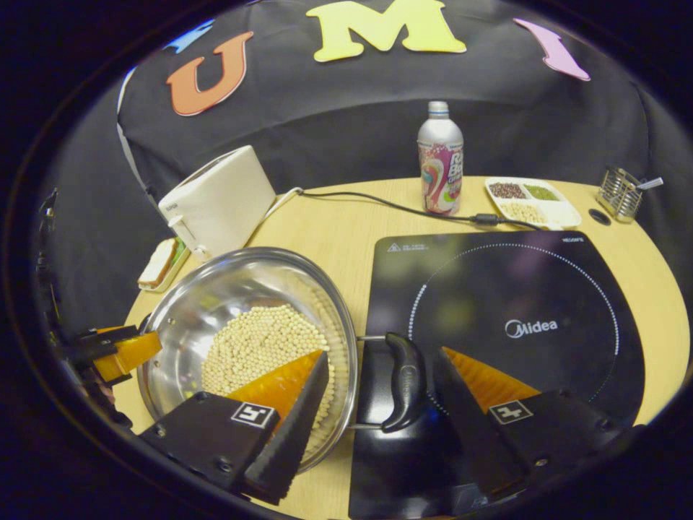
[request] What's the distance from my viewpoint to the spot at column 397, row 263 (mm)?
[reply] 232 millimeters
[request] What's the distance from my viewpoint to the induction cooktop located at column 512, row 289 (mm)?
[reply] 168 millimeters
[request] What's the distance from my viewpoint to the spot at column 190, row 288 (mm)?
[reply] 245 millimeters
[request] What's the distance from my viewpoint to the spot at column 294, row 106 (mm)?
[reply] 456 millimeters
